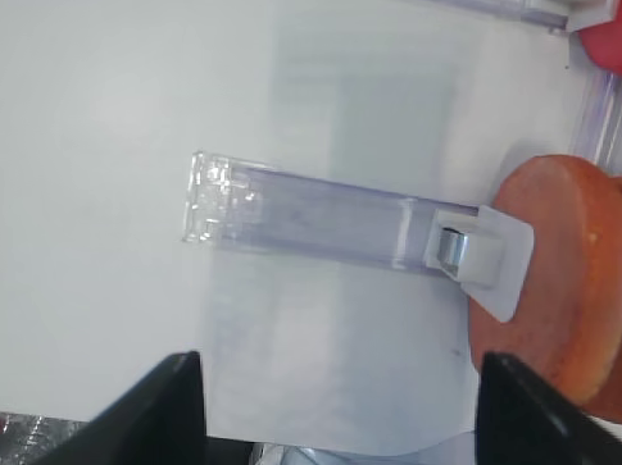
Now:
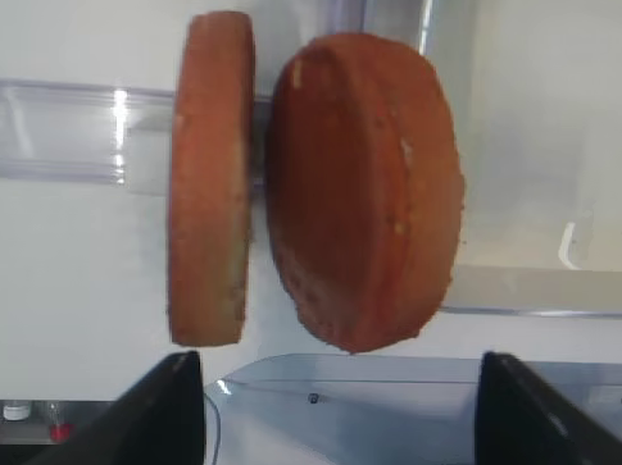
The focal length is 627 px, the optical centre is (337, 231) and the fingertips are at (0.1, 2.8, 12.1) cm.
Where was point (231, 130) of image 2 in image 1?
out of view
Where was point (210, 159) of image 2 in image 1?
[613, 266]
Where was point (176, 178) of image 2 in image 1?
[586, 278]
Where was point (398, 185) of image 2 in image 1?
out of view
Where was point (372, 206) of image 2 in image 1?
out of view
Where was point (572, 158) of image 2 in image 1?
out of view
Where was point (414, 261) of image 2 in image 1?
out of view
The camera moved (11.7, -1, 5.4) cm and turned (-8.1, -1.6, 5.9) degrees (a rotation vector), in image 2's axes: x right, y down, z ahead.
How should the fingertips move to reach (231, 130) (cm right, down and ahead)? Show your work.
Match in image 1: out of view, so can't triangulate
Estimated depth ~ 13.9 cm
Right of the camera = (x - centre x) * depth / focal length = (231 - 337) * 13.9 / 627 = -2.3 cm
Down from the camera = (y - centre y) * depth / focal length = (130 - 231) * 13.9 / 627 = -2.2 cm
Offset = (right, down, depth) - fingertips = (-2.3, -2.2, 13.9) - (0.1, 2.8, 12.1) = (-2.4, -5.0, 1.8) cm
Between the fingers? no
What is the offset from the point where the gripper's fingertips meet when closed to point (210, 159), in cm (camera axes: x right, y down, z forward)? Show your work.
Match in image 1: (613, 266)
Lens distortion: small
With the camera's turn undone = (613, 266) rotated by (8.1, 1.6, -5.9) degrees = (633, 147)
Shift in x = 633 - 210 = 423 px
Pixels from centre = 633 - 337 = 296 px
Depth = (focal length * move right - pixels from centre * move ahead) / shift = (627 * 11.7 - 296 * 5.4) / 423 = (7335.9 - 1598.4) / 423 = 5737.5 / 423 = 13.6 cm
Right of the camera = (x - centre x) * depth / focal length = (210 - 337) * 13.6 / 627 = -2.8 cm
Down from the camera = (y - centre y) * depth / focal length = (159 - 231) * 13.6 / 627 = -1.6 cm
Offset = (right, down, depth) - fingertips = (-2.8, -1.6, 13.6) - (0.1, 2.8, 12.1) = (-2.9, -4.4, 1.5) cm
Between the fingers? no
